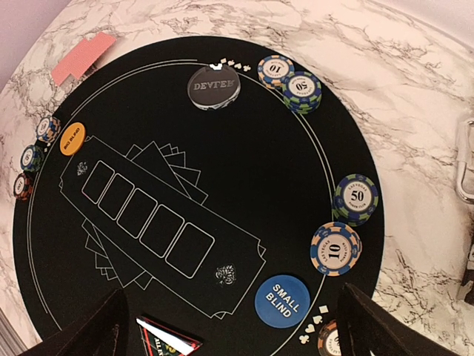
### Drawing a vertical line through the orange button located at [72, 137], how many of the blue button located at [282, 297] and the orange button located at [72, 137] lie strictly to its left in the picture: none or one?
none

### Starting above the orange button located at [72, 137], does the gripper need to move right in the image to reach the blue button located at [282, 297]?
yes

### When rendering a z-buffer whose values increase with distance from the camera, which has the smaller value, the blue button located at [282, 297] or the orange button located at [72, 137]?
the blue button

